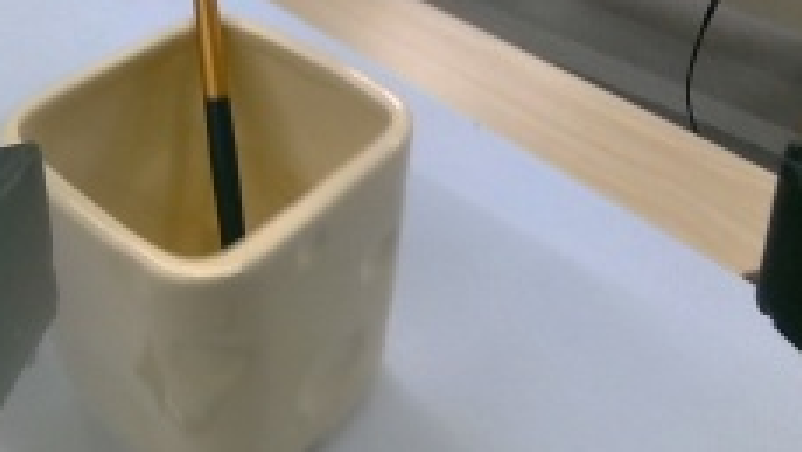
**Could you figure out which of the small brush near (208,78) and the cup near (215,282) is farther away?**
The small brush.

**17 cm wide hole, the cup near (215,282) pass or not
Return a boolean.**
True

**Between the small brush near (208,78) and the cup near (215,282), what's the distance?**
Around 3.1 in.

